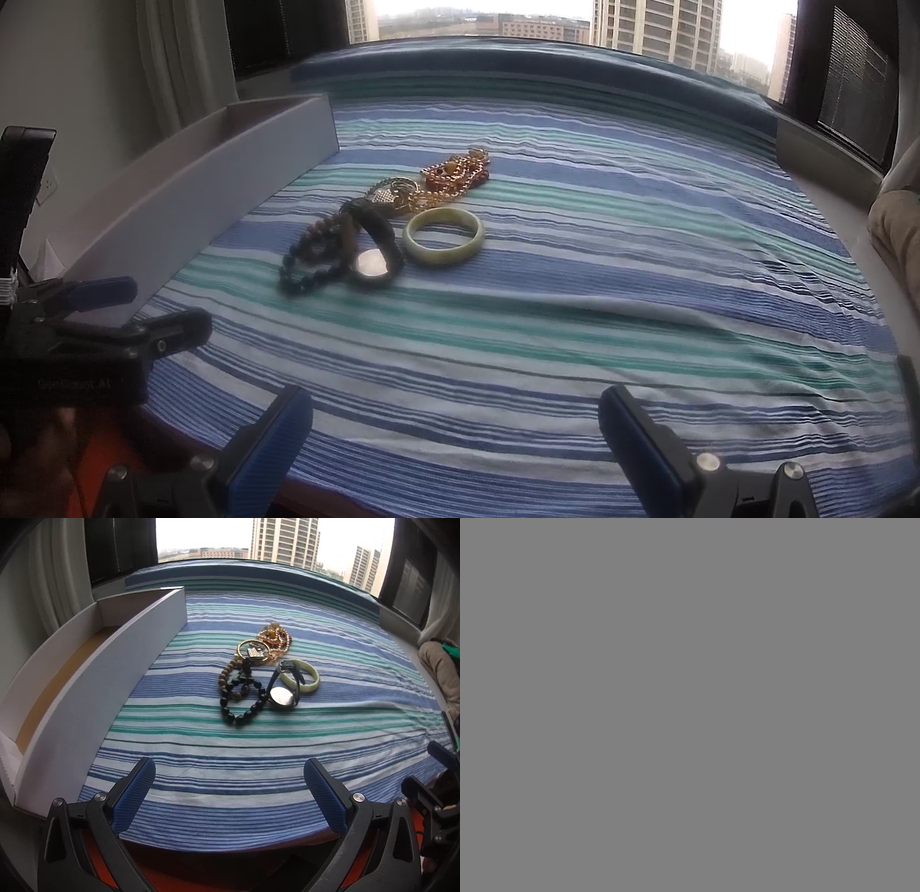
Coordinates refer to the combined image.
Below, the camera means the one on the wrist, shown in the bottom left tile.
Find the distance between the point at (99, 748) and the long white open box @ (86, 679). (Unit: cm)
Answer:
around 9.7 cm
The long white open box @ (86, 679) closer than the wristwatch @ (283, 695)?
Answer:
yes
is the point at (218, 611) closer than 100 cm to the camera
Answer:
yes
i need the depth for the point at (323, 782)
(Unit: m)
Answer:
around 0.081 m
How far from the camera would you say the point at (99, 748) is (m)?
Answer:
around 0.191 m
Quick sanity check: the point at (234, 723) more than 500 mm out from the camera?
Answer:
no
